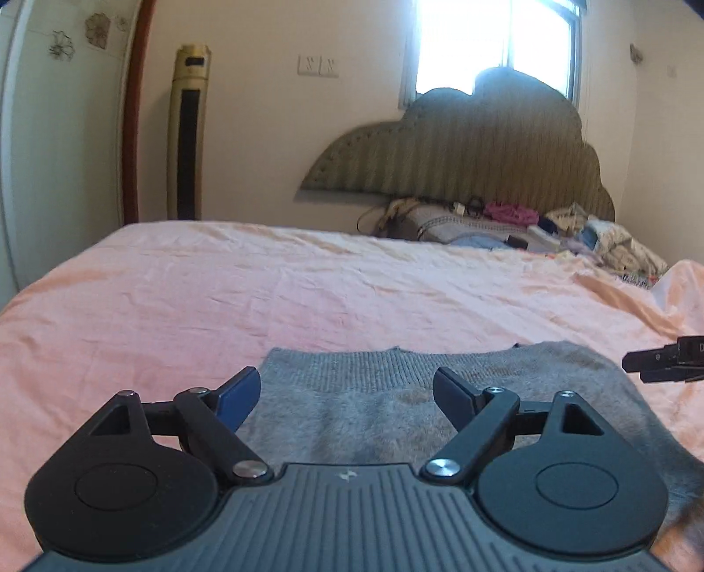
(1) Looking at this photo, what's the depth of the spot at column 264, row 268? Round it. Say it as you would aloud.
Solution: Forty-eight centimetres
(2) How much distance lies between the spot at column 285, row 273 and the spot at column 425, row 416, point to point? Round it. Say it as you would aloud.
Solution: Thirty centimetres
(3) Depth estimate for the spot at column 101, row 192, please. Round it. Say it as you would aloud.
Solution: Ninety-four centimetres
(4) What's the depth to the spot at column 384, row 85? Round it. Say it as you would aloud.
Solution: One hundred seventeen centimetres
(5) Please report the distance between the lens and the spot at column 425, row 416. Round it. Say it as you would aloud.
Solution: Twenty-five centimetres
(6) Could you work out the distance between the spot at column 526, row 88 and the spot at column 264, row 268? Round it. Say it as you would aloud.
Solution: One hundred fifty-eight centimetres
